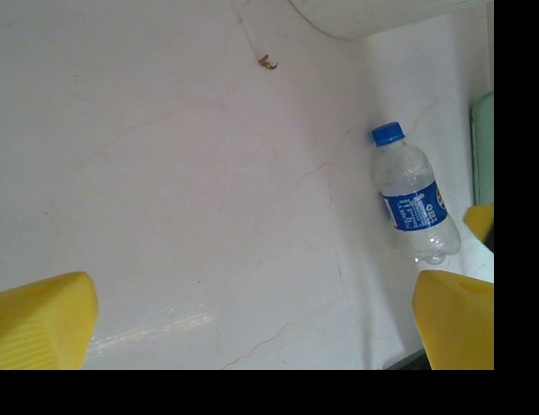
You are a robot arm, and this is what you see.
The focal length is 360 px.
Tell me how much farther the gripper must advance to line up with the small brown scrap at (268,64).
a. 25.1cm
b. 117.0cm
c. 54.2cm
a
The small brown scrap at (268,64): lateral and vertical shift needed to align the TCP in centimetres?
right by 1.4cm, then up by 0.7cm
